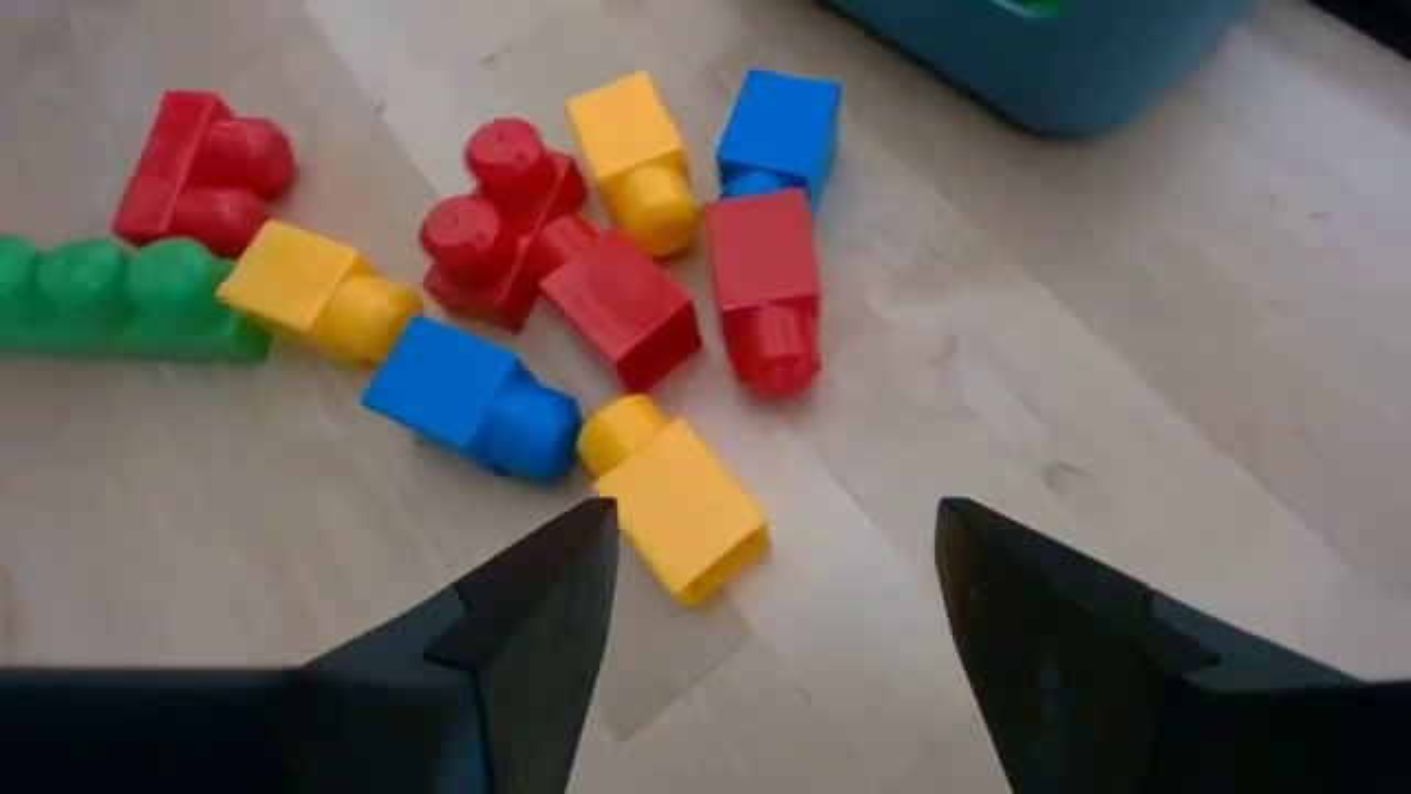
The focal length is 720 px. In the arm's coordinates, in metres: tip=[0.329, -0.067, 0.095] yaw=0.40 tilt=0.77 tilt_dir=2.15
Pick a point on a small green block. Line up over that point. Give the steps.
Small green block: pixel (100, 301)
Going straight down, the gripper lands at: (806, 606)
Gap right in the image ≈ -0.222 m
Gap up in the image ≈ 0.093 m
Image right, in the arm's axes = (cos(yaw), sin(yaw)) = (cos(0.40), sin(0.40)) = (0.921, 0.389)
Image up, in the arm's axes = (-sin(yaw), cos(yaw)) = (-0.389, 0.921)
Move = gap right × image right + gap up × image up = -0.222 × (0.921, 0.389) + 0.093 × (-0.389, 0.921) = (-0.241, -0.001) m
New position = tip + move = (0.329, -0.067) + (-0.241, -0.001) = (0.088, -0.068) m
Length of the move = √((-0.241)² + (-0.001)²) = 0.241 m
Lined up to begin with (within 0.02 m)? 0.241 ≥ 0.02, so no
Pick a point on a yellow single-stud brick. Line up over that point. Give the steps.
Yellow single-stud brick: pixel (629, 140)
Going straight down, the gripper lands at: (806, 606)
Gap right in the image ≈ -0.050 m
Gap up in the image ≈ 0.144 m
Image right, in the arm's axes = (cos(yaw), sin(yaw)) = (cos(0.40), sin(0.40)) = (0.921, 0.389)
Image up, in the arm's axes = (-sin(yaw), cos(yaw)) = (-0.389, 0.921)
Move = gap right × image right + gap up × image up = -0.050 × (0.921, 0.389) + 0.144 × (-0.389, 0.921) = (-0.102, 0.113) m
New position = tip + move = (0.329, -0.067) + (-0.102, 0.113) = (0.227, 0.046) m
Length of the move = √((-0.102)² + 0.113²) = 0.152 m
Lined up to begin with (within 0.02 m)? 0.152 ≥ 0.02, so no
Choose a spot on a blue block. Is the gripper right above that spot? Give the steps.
Blue block: pixel (453, 387)
Going straight down, the gripper lands at: (806, 606)
Gap right in the image ≈ -0.098 m
Gap up in the image ≈ 0.059 m
Image right, in the arm's axes = (cos(yaw), sin(yaw)) = (cos(0.40), sin(0.40)) = (0.921, 0.389)
Image up, in the arm's axes = (-sin(yaw), cos(yaw)) = (-0.389, 0.921)
Move = gap right × image right + gap up × image up = -0.098 × (0.921, 0.389) + 0.059 × (-0.389, 0.921) = (-0.113, 0.016) m
New position = tip + move = (0.329, -0.067) + (-0.113, 0.016) = (0.216, -0.051) m
Length of the move = √((-0.113)² + 0.016²) = 0.114 m
Lined up (within 0.02 m)? 0.114 ≥ 0.02, so no
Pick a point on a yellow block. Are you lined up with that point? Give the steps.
Yellow block: pixel (305, 285)
Going straight down, the gripper lands at: (806, 606)
Gap right in the image ≈ -0.153 m
Gap up in the image ≈ 0.096 m
Image right, in the arm's axes = (cos(yaw), sin(yaw)) = (cos(0.40), sin(0.40)) = (0.921, 0.389)
Image up, in the arm's axes = (-sin(yaw), cos(yaw)) = (-0.389, 0.921)
Move = gap right × image right + gap up × image up = -0.153 × (0.921, 0.389) + 0.096 × (-0.389, 0.921) = (-0.178, 0.029) m
New position = tip + move = (0.329, -0.067) + (-0.178, 0.029) = (0.151, -0.038) m
Length of the move = √((-0.178)² + 0.029²) = 0.180 m
Lined up (within 0.02 m)? 0.180 ≥ 0.02, so no
